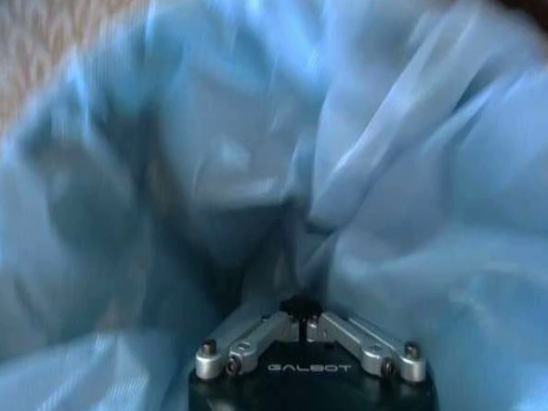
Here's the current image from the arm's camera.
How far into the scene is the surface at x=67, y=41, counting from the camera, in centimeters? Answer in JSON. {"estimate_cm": 47.9}
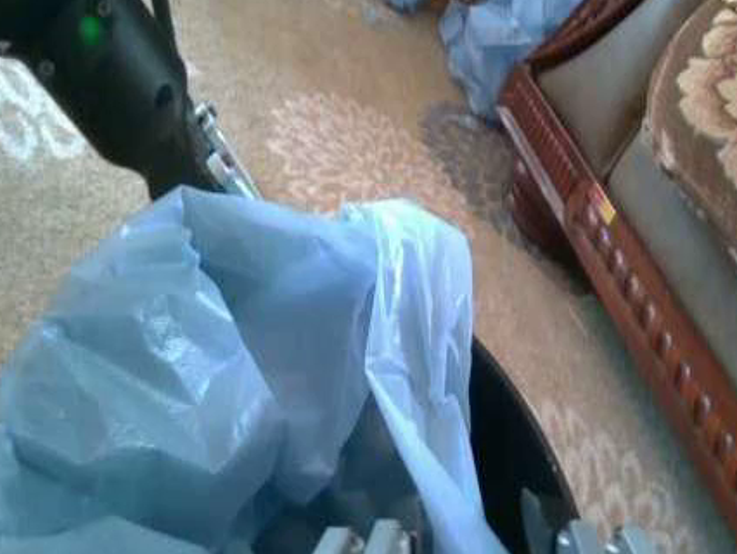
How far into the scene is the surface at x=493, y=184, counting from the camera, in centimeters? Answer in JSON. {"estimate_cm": 104.4}
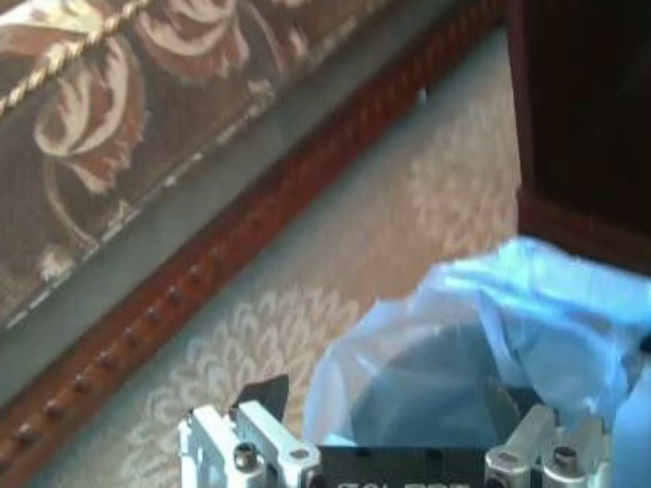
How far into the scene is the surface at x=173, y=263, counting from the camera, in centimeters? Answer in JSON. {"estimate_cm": 77.6}
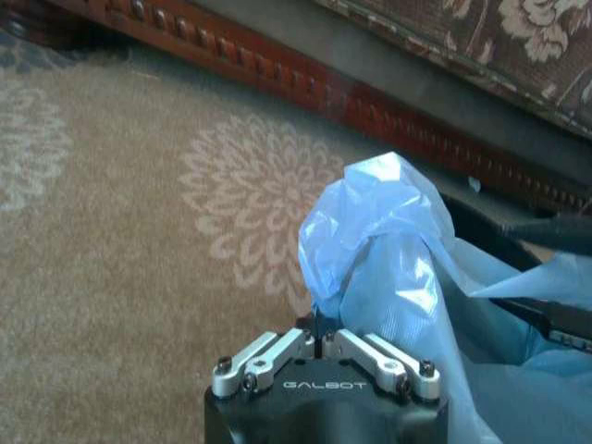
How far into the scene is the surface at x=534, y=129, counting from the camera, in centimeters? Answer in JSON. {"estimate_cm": 80.9}
